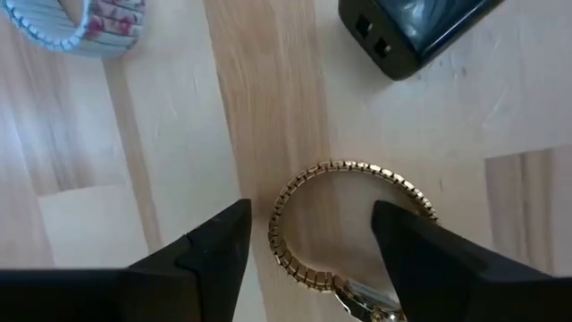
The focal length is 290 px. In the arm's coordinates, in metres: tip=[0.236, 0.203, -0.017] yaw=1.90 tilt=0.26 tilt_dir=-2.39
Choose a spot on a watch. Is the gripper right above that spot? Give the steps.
Watch: at (102, 37)
Where the gripper would land: (314, 212)
Error right in the picture ≈ -0.068 m
Error up in the picture ≈ 0.060 m
Picture right, in the arm's axes = (cos(yaw), sin(yaw)) = (cos(1.90), sin(1.90)) = (-0.323, 0.946)
Picture up, in the arm's axes = (-sin(yaw), cos(yaw)) = (-0.946, -0.323)
Move = error right × picture right + error up × picture up = -0.068 × (-0.323, 0.946) + 0.060 × (-0.946, -0.323) = (-0.035, -0.084) m
New position = tip + move = (0.236, 0.203) + (-0.035, -0.084) = (0.201, 0.119) m
Distance to move = √((-0.035)² + (-0.084)²) = 0.091 m
Lined up (within 0.02 m)? 0.091 ≥ 0.02, so no
